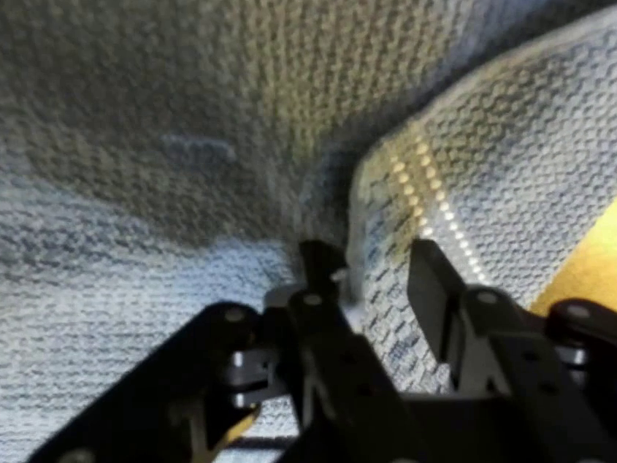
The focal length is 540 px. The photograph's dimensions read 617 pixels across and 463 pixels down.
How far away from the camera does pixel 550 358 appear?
3.97 inches

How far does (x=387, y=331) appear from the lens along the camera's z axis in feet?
0.599

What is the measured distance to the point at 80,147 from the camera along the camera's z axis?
0.415ft

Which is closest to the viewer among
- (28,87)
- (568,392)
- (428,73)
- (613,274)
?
(568,392)

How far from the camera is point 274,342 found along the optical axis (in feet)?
0.393

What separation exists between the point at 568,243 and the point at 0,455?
214 mm

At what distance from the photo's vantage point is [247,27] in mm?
121

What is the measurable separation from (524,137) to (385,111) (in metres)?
0.046

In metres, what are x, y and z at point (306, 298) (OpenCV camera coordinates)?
(-0.001, 0.016, 0.128)

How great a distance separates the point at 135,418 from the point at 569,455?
6.5 cm

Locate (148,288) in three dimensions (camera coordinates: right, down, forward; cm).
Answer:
(-4.9, 1.7, 16.0)

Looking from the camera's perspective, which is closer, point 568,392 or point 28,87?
point 568,392

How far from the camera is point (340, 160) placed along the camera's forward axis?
151 mm

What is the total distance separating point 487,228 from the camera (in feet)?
0.582

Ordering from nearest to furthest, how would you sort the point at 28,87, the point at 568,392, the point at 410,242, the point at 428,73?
the point at 568,392, the point at 28,87, the point at 428,73, the point at 410,242

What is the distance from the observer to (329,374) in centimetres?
9.4

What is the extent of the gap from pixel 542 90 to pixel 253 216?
90 mm

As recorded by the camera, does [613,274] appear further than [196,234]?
Yes

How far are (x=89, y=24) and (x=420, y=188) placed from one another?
0.100 metres

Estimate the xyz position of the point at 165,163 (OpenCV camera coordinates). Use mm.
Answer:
(-37, -18, 136)

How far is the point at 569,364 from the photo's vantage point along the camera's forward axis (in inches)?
4.77

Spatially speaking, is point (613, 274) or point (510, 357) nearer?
point (510, 357)

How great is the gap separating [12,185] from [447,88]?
0.379 ft
